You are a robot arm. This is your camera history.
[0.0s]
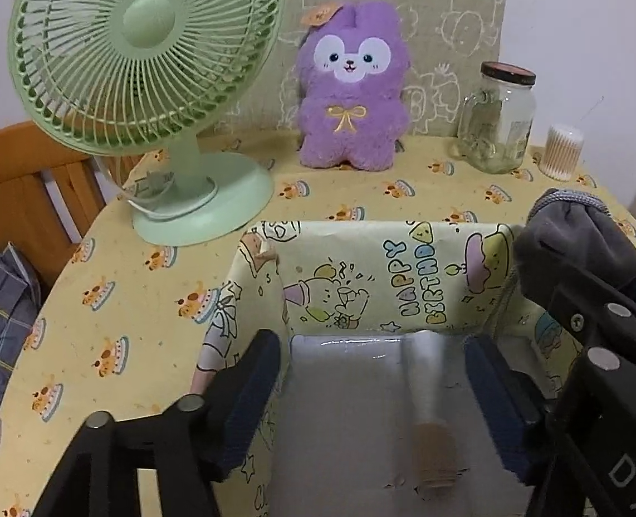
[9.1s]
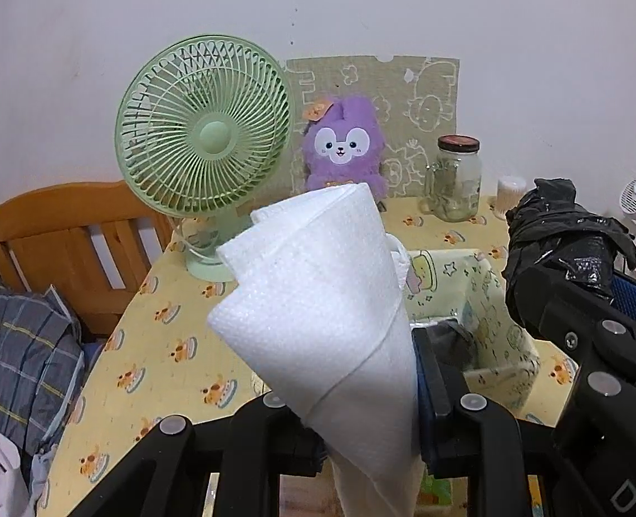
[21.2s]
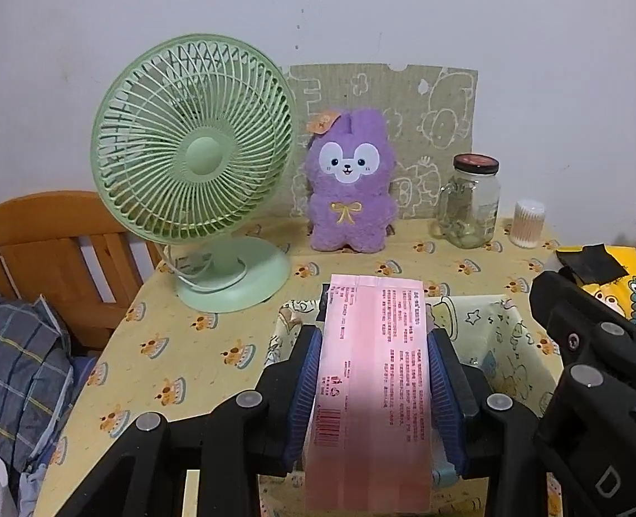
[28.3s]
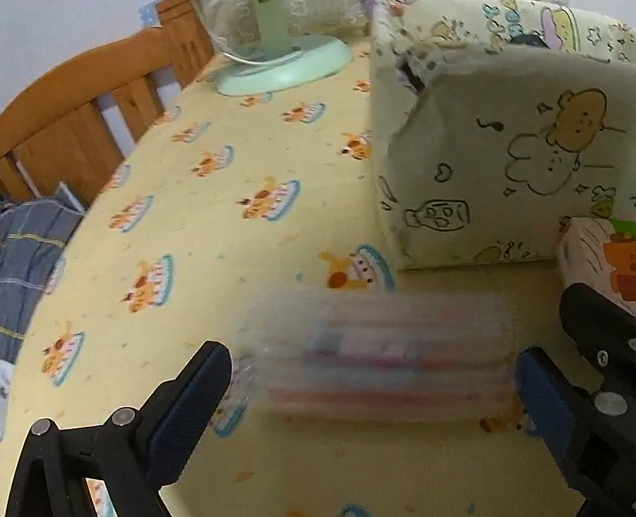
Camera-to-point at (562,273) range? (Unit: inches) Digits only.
4.2

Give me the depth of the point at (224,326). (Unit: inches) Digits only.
6.0

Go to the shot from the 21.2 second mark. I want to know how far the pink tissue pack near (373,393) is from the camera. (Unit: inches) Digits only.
4.1

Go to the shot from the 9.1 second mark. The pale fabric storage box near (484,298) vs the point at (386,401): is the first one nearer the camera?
no

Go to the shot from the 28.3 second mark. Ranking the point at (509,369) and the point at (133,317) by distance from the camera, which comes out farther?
point at (133,317)

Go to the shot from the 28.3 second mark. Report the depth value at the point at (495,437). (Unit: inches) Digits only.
3.8

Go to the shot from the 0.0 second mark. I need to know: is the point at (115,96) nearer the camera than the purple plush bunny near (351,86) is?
yes

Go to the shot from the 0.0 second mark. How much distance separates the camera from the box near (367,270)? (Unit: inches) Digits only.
7.0

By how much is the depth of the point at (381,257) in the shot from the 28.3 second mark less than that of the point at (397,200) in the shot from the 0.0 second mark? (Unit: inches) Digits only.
7.7

